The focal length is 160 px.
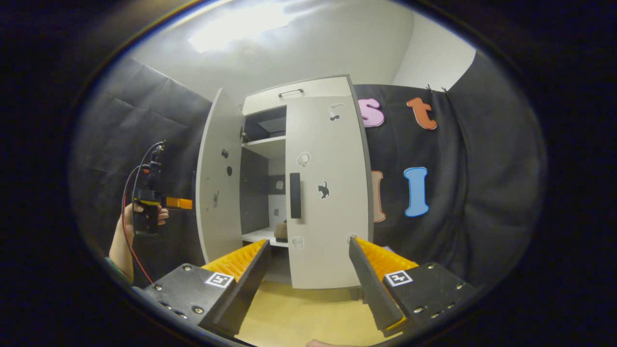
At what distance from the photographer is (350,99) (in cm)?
49.2

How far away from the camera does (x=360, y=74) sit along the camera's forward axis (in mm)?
1709

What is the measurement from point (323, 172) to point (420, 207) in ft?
2.270

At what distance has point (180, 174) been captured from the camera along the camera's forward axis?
0.613 meters

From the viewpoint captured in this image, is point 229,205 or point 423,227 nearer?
point 229,205

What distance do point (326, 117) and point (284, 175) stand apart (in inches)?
18.18

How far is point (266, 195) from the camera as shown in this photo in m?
0.824

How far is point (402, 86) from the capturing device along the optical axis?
78.5 centimetres

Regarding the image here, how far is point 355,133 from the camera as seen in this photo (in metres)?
0.476

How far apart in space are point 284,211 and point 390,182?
2.021 ft

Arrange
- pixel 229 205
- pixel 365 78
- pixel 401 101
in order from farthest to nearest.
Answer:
pixel 365 78 > pixel 401 101 > pixel 229 205

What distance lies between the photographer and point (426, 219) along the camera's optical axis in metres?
0.691

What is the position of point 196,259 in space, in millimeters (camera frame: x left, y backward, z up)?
(859, -772, -710)

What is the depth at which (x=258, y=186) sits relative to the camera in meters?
0.755

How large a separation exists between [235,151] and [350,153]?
45.3cm

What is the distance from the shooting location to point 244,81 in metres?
1.600

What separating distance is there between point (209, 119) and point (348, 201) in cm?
55.2

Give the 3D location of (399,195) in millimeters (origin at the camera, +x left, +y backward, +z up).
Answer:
(-507, -754, -115)

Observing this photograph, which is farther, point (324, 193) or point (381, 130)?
point (381, 130)

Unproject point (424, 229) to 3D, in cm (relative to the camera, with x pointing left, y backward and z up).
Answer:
(-69.4, -68.6, -35.4)

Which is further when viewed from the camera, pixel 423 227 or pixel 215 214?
pixel 423 227

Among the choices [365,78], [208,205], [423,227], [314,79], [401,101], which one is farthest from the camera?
[365,78]

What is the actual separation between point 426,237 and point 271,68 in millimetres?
2476
